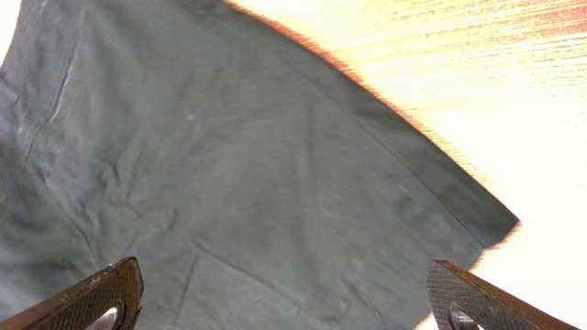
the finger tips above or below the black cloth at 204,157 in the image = below
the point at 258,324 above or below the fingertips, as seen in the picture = below
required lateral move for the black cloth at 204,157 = left
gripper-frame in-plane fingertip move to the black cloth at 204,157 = left 3.2 inches, then down 1.5 inches
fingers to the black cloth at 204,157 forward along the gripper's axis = 7.2 inches
